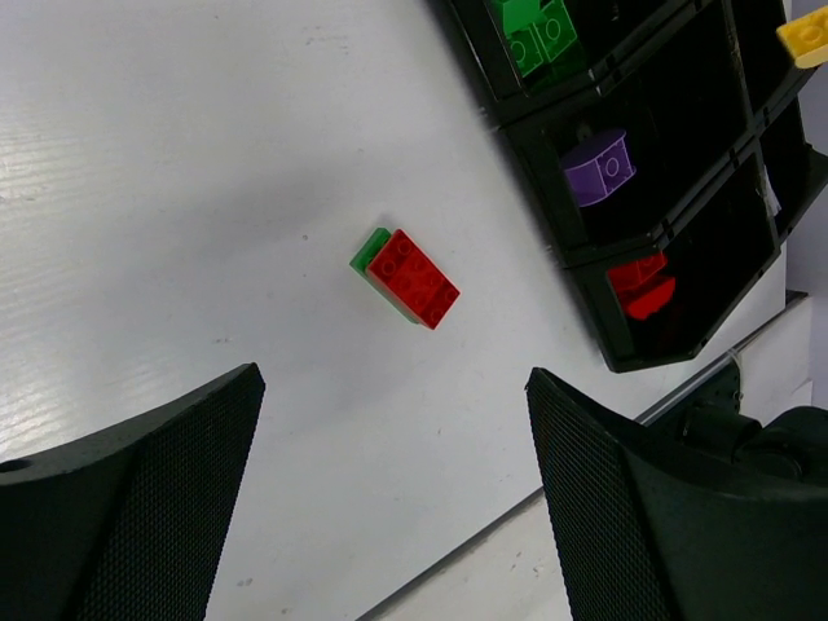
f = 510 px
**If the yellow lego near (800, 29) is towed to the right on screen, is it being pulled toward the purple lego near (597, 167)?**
No.

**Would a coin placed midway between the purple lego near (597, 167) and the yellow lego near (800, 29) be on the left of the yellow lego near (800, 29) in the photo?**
Yes.

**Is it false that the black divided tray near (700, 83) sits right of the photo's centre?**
No.

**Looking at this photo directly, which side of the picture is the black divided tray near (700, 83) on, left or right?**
Right.

